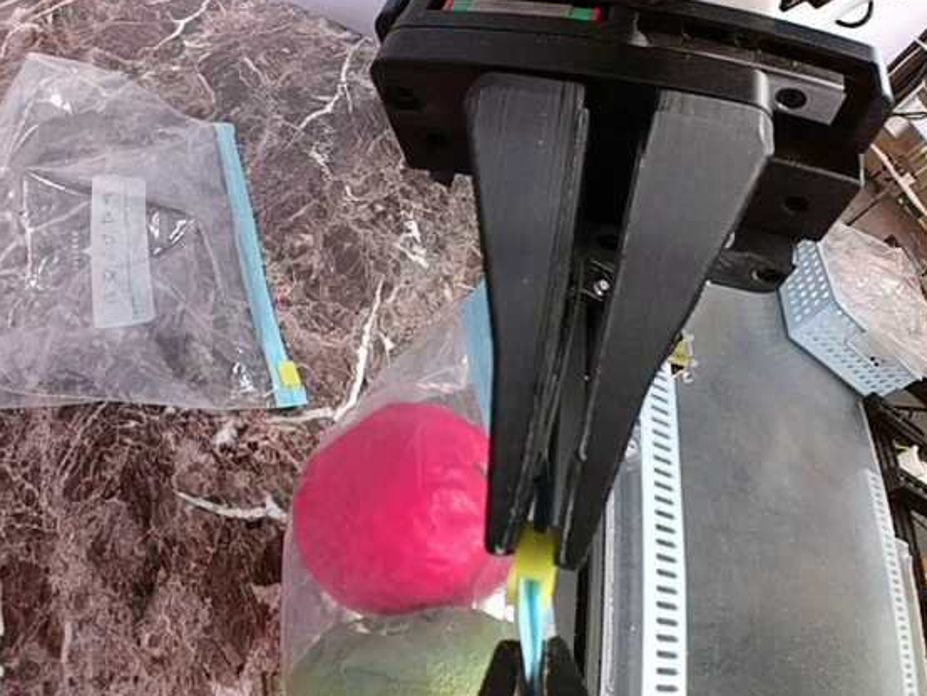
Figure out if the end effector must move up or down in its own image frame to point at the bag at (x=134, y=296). up
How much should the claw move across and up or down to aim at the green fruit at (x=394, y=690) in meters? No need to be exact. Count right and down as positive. -0.03, 0.02
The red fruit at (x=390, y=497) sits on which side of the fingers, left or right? left
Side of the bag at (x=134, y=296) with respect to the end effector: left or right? left
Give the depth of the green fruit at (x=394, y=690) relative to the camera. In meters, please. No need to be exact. 0.11
